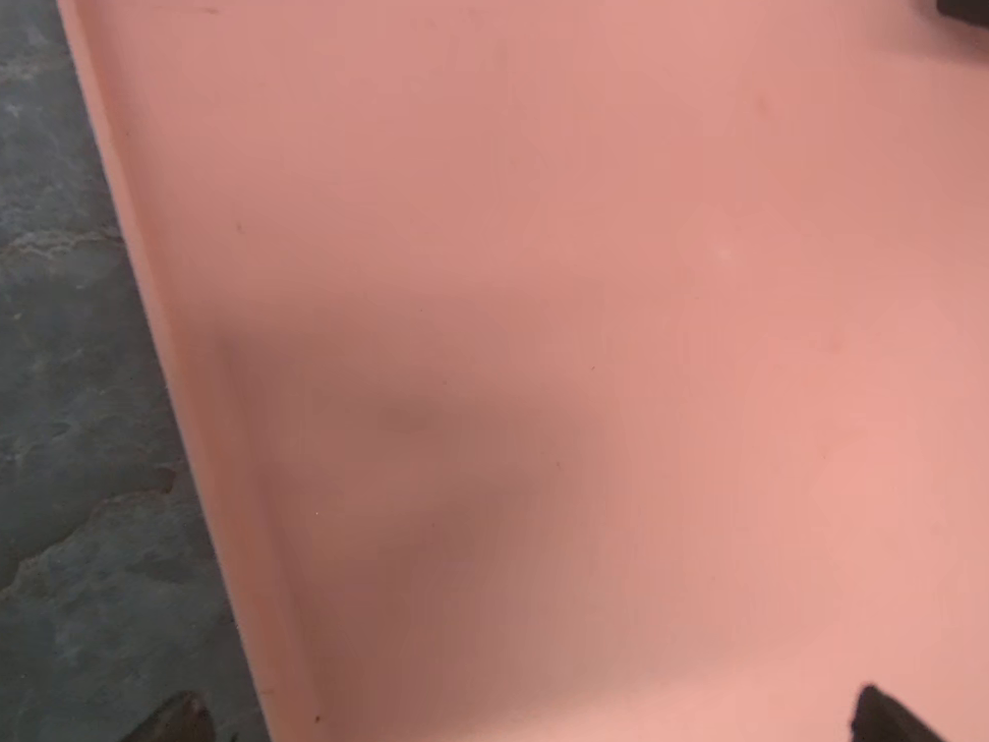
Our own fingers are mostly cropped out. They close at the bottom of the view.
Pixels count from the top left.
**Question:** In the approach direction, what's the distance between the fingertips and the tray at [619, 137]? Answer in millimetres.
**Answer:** 119 millimeters.

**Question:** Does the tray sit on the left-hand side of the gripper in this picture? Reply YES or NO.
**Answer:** NO.

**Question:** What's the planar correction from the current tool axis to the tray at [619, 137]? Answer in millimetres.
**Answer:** Right 24 millimeters; up 50 millimeters.

